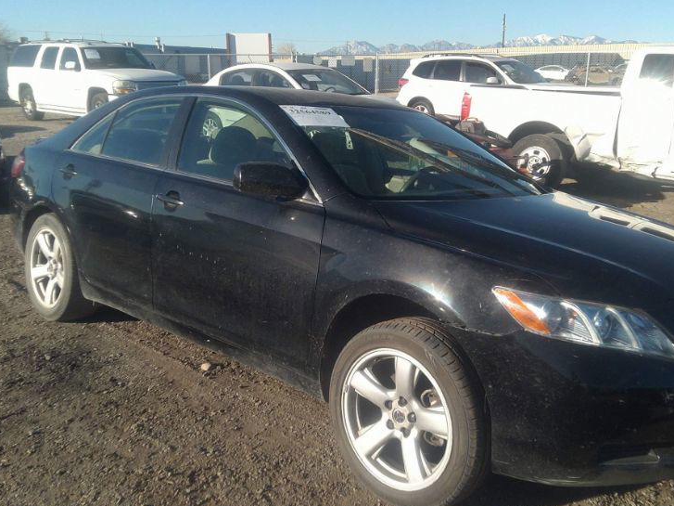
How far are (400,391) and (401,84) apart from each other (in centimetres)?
1220

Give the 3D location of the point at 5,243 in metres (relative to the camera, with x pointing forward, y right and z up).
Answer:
(6.76, -3.18, 0.09)

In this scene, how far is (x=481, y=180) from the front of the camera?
377cm

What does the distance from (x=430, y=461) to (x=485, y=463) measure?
0.88 ft

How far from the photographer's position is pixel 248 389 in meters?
3.83

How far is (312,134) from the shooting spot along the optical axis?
3527mm

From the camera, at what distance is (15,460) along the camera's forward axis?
310 centimetres

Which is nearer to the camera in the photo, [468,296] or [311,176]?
[468,296]

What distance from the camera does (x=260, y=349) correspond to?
11.0 ft

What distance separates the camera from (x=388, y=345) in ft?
9.07

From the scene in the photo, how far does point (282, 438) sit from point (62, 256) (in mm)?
2107

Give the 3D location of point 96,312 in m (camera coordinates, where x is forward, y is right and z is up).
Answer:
(4.80, -1.64, -0.40)

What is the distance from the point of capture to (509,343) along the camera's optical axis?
249cm

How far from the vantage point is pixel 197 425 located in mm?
3414

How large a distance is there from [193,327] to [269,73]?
995 centimetres

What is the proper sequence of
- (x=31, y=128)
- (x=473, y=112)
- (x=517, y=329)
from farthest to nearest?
(x=31, y=128) > (x=473, y=112) > (x=517, y=329)

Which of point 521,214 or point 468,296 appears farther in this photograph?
point 521,214

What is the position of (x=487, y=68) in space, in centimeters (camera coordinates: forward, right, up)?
(1323, 287, 352)

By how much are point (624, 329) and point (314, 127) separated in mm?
1835

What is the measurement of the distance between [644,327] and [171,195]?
245 cm

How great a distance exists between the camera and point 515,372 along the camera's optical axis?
2.48 meters

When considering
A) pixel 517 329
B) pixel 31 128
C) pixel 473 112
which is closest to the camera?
pixel 517 329

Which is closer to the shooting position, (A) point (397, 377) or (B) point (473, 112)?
(A) point (397, 377)
